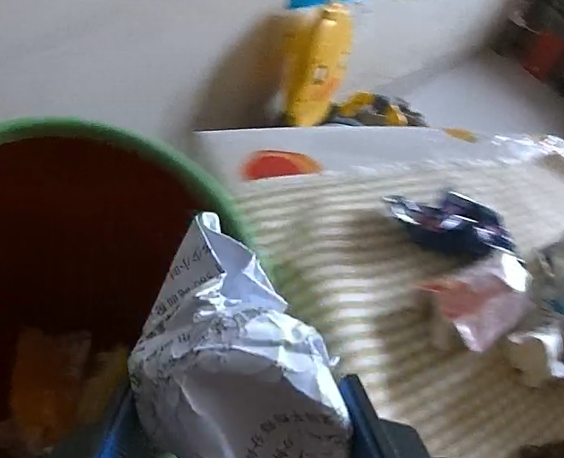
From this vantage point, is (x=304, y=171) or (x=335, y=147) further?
(x=335, y=147)

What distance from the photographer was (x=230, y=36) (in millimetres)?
629

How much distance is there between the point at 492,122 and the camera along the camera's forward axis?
1.560m

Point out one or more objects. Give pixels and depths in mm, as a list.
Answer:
- dark blue wrapper (448,222): 312 mm

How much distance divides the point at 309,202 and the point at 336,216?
0.022m

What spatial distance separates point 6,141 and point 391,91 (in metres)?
1.264

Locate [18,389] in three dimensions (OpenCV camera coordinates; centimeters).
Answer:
(-19.8, 11.9, 28.6)

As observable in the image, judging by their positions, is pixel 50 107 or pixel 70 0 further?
pixel 50 107

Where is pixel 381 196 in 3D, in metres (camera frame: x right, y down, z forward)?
(0.079, -0.026, 0.354)

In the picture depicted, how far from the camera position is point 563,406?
277 millimetres

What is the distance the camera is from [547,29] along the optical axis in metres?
2.017

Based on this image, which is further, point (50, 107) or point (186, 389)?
point (50, 107)

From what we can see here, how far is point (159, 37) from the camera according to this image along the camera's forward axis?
52.5 cm

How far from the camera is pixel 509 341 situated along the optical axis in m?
0.280

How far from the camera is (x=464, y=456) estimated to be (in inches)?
9.19

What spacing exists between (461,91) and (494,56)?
710mm

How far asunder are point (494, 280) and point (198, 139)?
0.241 meters

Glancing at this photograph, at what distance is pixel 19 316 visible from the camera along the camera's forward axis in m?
0.334
